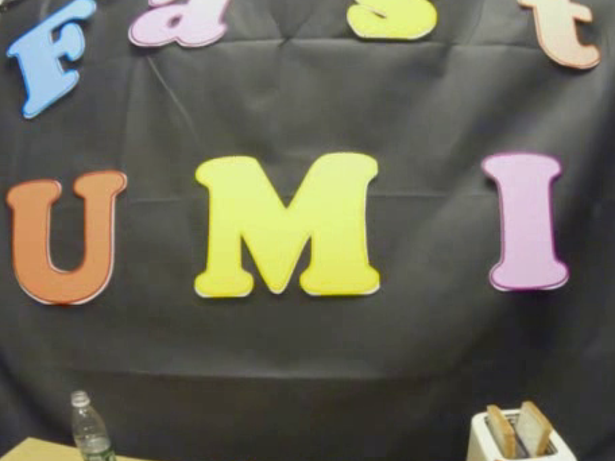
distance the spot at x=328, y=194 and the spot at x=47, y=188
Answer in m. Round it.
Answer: 0.62
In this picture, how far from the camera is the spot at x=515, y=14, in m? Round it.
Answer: 0.86
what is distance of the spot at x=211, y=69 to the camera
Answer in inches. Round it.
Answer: 35
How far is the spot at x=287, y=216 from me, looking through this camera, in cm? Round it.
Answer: 84
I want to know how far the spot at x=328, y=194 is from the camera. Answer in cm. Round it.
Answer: 84
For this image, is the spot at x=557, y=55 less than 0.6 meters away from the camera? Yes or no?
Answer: no
